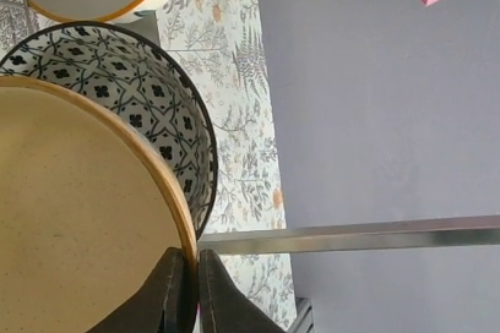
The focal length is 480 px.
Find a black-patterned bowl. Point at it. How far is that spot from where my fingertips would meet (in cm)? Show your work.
Where the fingertips would meet: pixel (186, 246), depth: about 14.9 cm
Black-patterned bowl: pixel (136, 89), depth: about 21.8 cm
Ahead = object depth - fingertip depth = 21.8 - 14.9 = 6.9 cm
Right of the fingertips: about -2.5 cm
Down from the fingertips: about -6.3 cm
Total distance = sqrt(ahead^2 + right^2 + down^2) = sqrt(6.9^2 + (-2.5)^2 + (-6.3)^2) = 9.7 cm
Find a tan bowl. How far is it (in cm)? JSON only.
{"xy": [26, 219], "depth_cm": 16.7}
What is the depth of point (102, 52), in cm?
21.7
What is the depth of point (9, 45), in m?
0.282
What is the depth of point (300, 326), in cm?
73.7
